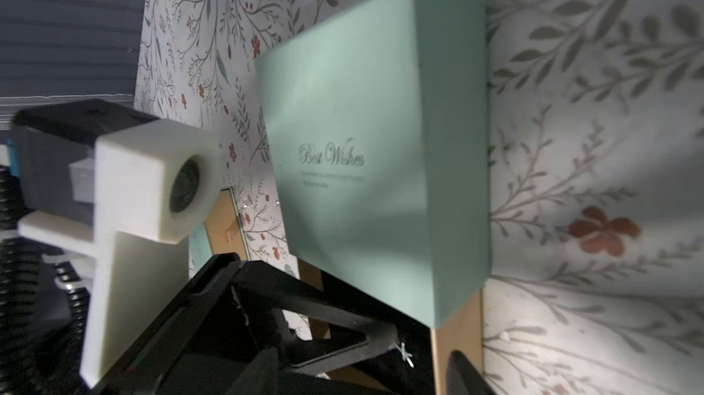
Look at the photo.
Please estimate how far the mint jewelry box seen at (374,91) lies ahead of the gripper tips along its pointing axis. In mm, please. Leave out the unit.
31
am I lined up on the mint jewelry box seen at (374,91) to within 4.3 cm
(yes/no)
No
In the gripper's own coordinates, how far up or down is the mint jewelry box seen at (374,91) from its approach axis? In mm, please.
75 up
